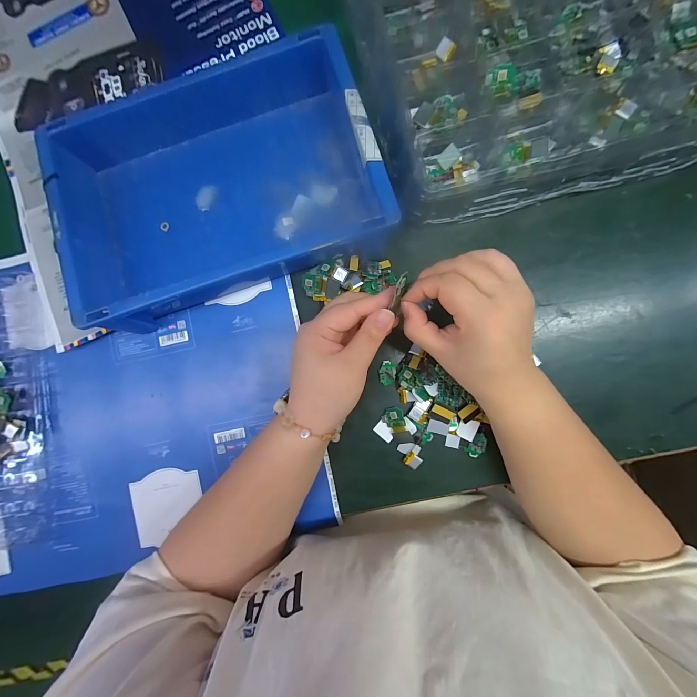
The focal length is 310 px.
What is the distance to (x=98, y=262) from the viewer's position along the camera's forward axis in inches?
12.10

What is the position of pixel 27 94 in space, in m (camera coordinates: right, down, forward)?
(-0.408, -0.323, 0.391)

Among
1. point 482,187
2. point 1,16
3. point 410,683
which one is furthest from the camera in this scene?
point 1,16

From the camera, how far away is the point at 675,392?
1.014 ft

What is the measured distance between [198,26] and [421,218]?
37.3 centimetres

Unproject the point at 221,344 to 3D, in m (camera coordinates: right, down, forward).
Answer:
(-0.138, -0.005, 0.334)

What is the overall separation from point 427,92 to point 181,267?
0.988 ft

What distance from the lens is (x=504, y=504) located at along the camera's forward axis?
0.346 meters

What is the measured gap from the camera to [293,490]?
0.844ft

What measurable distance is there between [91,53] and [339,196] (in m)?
0.384

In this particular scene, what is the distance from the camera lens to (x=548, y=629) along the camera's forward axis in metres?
0.181

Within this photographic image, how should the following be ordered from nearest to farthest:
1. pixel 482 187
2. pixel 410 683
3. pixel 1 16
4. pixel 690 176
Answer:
pixel 410 683 < pixel 482 187 < pixel 690 176 < pixel 1 16

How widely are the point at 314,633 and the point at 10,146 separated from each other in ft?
2.006

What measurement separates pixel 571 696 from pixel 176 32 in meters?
0.684

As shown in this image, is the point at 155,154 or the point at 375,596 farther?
the point at 155,154

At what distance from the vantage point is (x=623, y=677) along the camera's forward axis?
0.548 ft

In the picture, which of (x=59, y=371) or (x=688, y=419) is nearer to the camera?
(x=688, y=419)

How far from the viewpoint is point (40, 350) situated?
0.340m

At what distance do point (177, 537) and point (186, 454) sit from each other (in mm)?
84

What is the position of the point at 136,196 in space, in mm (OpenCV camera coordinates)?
(-238, -170, 345)

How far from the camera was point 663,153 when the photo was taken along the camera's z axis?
0.277 meters

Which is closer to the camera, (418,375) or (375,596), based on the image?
(375,596)

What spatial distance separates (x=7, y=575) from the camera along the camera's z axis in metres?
0.345
